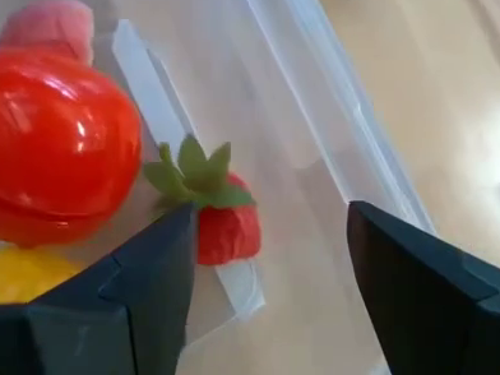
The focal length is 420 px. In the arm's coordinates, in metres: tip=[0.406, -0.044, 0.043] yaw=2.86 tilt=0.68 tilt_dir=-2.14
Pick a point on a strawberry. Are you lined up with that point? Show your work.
Strawberry: pixel (223, 223)
Spot straight below the gripper: (245, 230)
Error right in the picture ≈ -0.008 m
Error up in the picture ≈ 0.002 m
Picture right, in the arm's axes = (cos(yaw), sin(yaw)) = (cos(2.86), sin(2.86)) = (-0.961, 0.278)
Picture up, in the arm's axes = (-sin(yaw), cos(yaw)) = (-0.278, -0.961)
Move = error right * picture right + error up * picture up = -0.008 * (-0.961, 0.278) + 0.002 * (-0.278, -0.961) = (0.007, -0.004) m
Target = tip + move = (0.406, -0.044) + (0.007, -0.004) = (0.413, -0.048) m
Length of the move = sqrt(0.007^2 + (-0.004)^2) = 0.008 m
Lined up (within 0.02 m)? 0.008 < 0.02, so yes
